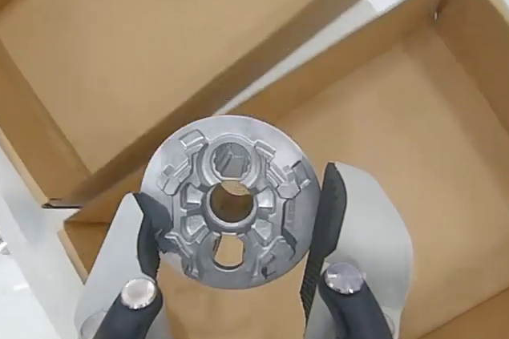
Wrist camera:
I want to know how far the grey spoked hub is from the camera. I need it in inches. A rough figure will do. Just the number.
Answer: 5
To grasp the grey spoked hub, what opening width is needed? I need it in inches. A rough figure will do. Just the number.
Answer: 2
